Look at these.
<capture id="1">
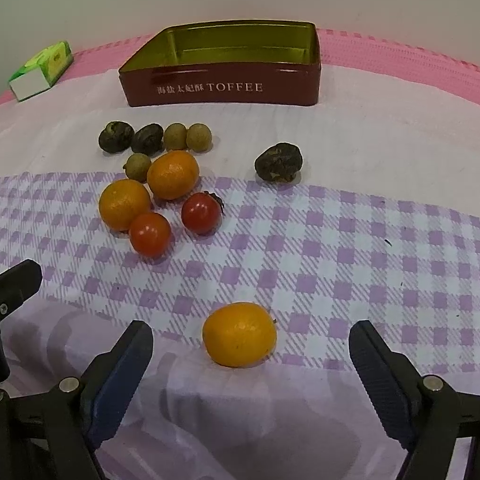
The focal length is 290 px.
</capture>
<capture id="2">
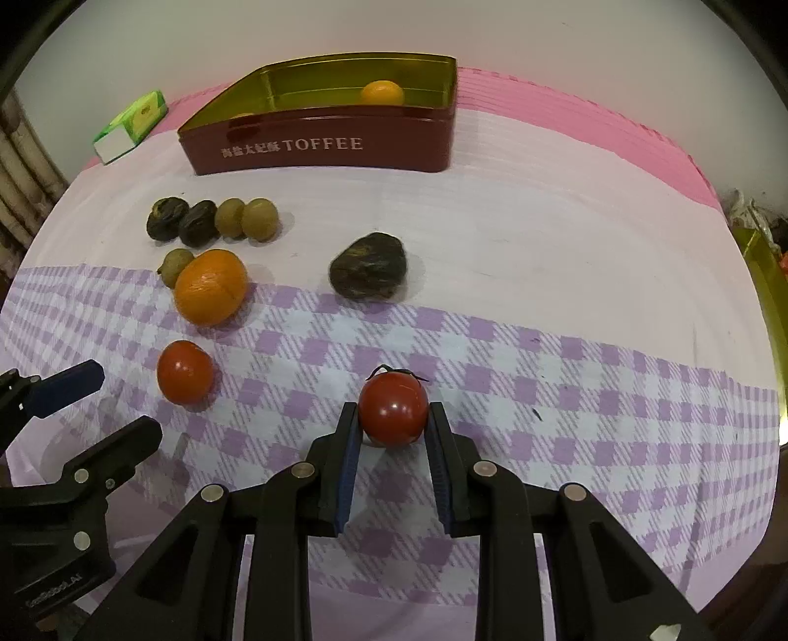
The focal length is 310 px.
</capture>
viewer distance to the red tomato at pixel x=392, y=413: 10.7cm
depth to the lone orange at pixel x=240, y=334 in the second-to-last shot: 15.2cm
